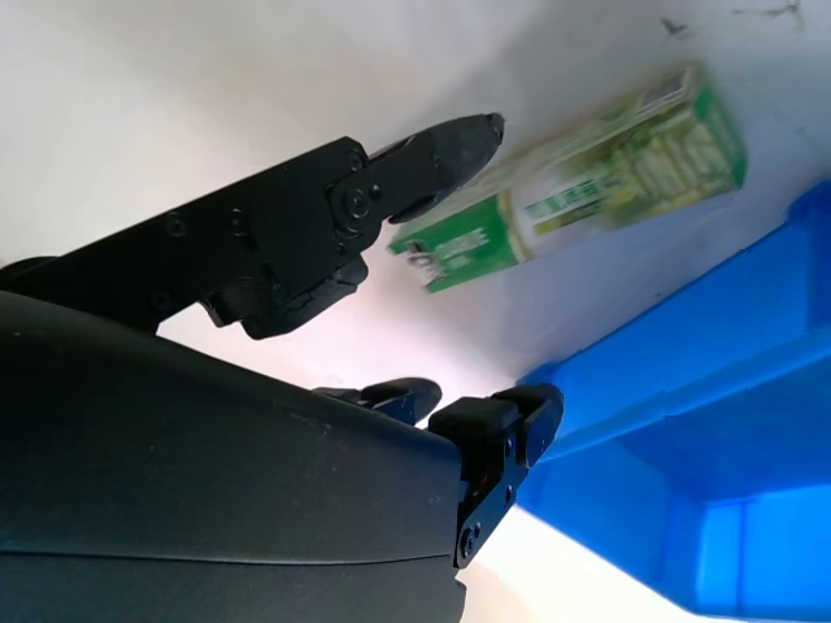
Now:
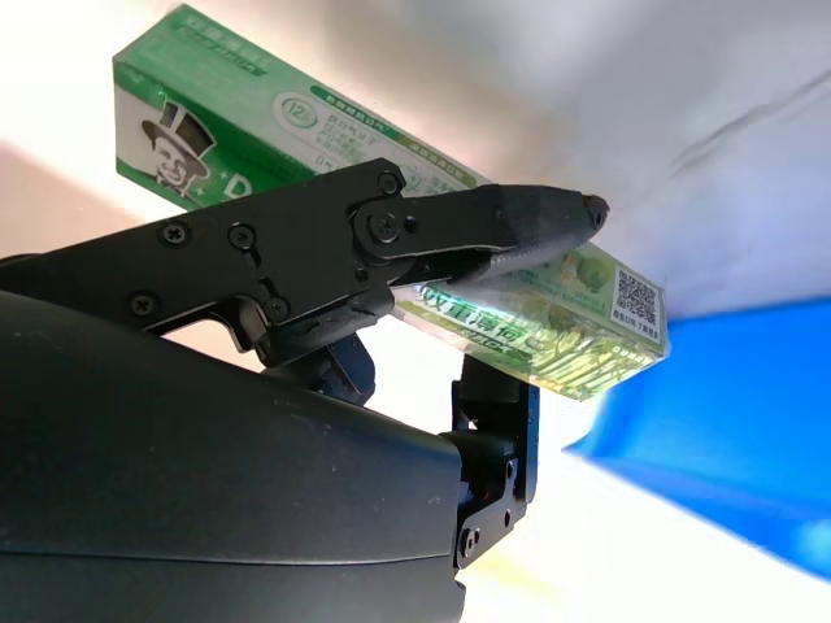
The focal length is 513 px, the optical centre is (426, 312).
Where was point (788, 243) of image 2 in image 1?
[593, 282]
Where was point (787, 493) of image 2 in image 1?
[596, 425]
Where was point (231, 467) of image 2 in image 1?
on the gripper
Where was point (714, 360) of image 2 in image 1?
[566, 382]
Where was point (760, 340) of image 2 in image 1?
[591, 361]
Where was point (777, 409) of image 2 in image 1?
[597, 390]
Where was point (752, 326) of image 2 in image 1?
[588, 356]
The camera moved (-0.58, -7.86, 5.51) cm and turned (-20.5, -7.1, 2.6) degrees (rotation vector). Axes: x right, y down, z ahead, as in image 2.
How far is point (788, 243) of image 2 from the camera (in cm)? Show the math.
Same point in image 1: (593, 282)
Lens distortion: small
Corrected for the turn = (593, 282) rotated by (20.5, 7.1, -2.6) degrees = (682, 67)
Parallax in y = 67 - 243 = -176 px
Pixels from centre = 67 - 312 = -245 px
Depth = (focal length · move down - pixels from centre · move ahead) / parallax = (513 · (-7.86) - (-245) · 5.51) / (-176) = (-4032.18 - (-1349.95)) / (-176) = -2682.23 / (-176) = 15.2 cm
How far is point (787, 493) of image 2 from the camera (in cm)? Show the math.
Same point in image 1: (596, 425)
Lens distortion: small
Corrected for the turn = (596, 425) rotated by (20.5, 7.1, -2.6) degrees = (669, 230)
Parallax in y = 230 - 493 = -263 px
Pixels from centre = 230 - 312 = -82 px
Depth = (focal length · move down - pixels from centre · move ahead) / parallax = (513 · (-7.86) - (-82) · 5.51) / (-263) = (-4032.18 - (-451.82)) / (-263) = -3580.36 / (-263) = 13.6 cm
